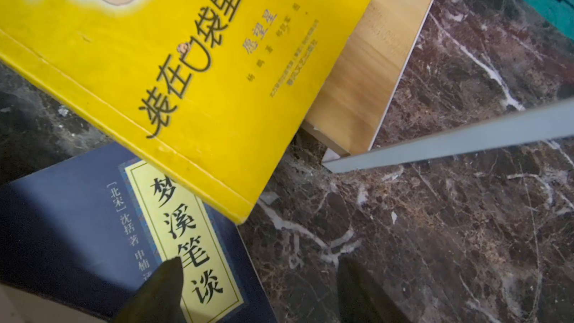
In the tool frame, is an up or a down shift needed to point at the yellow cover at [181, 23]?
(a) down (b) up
(b)
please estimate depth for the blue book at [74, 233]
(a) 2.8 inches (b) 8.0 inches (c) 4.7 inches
(c)
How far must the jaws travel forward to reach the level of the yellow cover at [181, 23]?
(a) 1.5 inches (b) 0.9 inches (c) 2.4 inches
(c)
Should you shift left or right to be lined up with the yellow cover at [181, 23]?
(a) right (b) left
(b)
